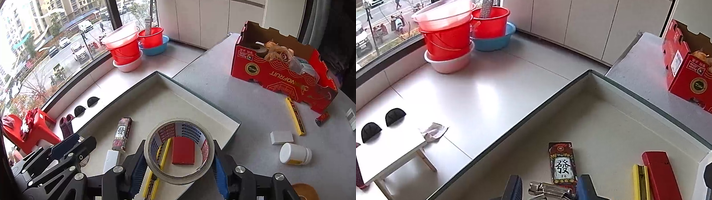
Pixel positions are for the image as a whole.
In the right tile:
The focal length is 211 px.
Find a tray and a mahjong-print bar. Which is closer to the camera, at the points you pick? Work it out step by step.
Tray: pixel (640, 107), depth ~ 25.9 cm
Mahjong-print bar: pixel (562, 166), depth ~ 19.7 cm
Comparison: 19.7 < 25.9
Closer: mahjong-print bar
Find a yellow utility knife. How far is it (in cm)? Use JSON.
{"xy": [642, 196], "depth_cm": 18.7}
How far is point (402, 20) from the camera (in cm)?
96.8
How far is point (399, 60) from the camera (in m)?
1.02
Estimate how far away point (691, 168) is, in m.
0.23
